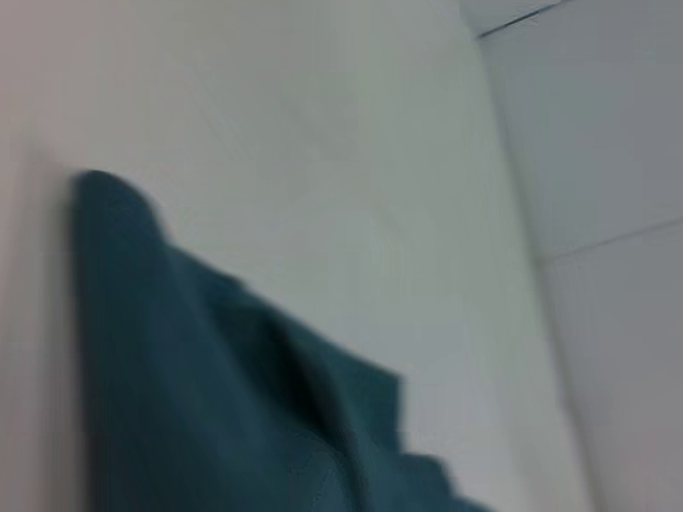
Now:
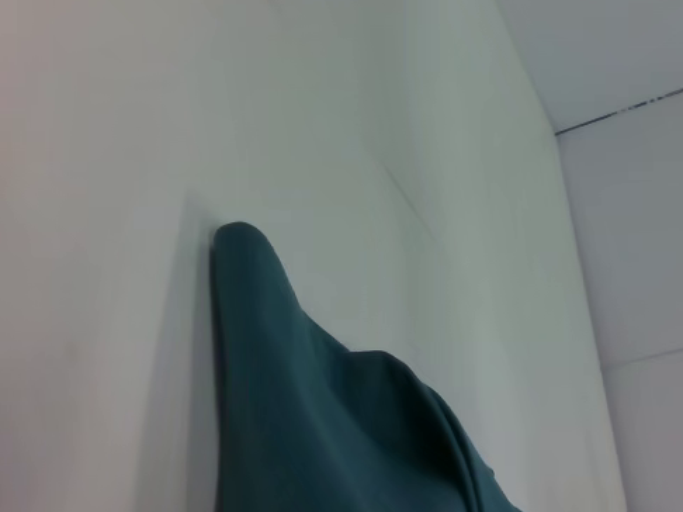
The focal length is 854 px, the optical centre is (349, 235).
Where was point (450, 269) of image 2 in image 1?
[360, 189]
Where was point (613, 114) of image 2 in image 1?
[536, 13]
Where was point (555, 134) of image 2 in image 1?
[477, 37]
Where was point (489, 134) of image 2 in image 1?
[404, 46]
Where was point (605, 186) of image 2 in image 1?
[530, 87]
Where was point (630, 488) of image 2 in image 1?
[562, 377]
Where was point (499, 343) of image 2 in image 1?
[417, 256]
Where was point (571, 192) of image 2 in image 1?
[498, 94]
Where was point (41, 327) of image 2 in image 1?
out of view
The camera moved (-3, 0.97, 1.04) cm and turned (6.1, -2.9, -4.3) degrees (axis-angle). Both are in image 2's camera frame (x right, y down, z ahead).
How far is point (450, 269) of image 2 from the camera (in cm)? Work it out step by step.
Same point in image 1: (360, 189)
Lens distortion: small
Corrected for the turn = (360, 189) rotated by (-6.1, 2.9, 4.3) degrees = (403, 283)
Shift in x = 403 - 450 = -47 px
Pixels from centre = 403 - 349 = 54 px
Depth = (focal length * move right - pixels from centre * move ahead) / shift = (854 * (-3) - 54 * 1.04) / (-47) = (-2562 - 56.16) / (-47) = -2618.16 / (-47) = 55.7 cm
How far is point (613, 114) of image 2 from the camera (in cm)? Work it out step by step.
Same point in image 1: (536, 13)
Lens distortion: small
Corrected for the turn = (536, 13) rotated by (-6.1, 2.9, 4.3) degrees = (590, 122)
Shift in x = 590 - 613 = -23 px
Pixels from centre = 590 - 349 = 241 px
Depth = (focal length * move right - pixels from centre * move ahead) / shift = (854 * (-3) - 241 * 1.04) / (-23) = (-2562 - 250.64) / (-23) = -2812.64 / (-23) = 122.3 cm
